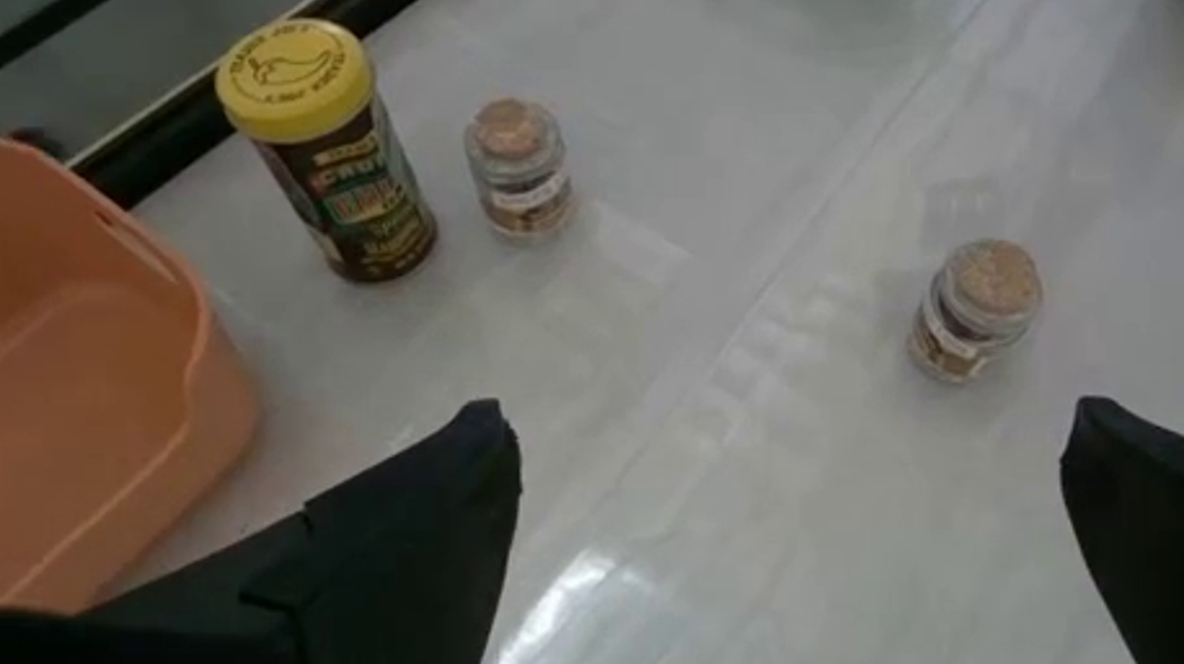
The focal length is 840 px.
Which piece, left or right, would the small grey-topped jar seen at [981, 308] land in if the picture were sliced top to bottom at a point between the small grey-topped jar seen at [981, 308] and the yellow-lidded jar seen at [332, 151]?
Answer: right
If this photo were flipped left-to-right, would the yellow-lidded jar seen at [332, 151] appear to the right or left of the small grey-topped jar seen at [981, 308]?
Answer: right
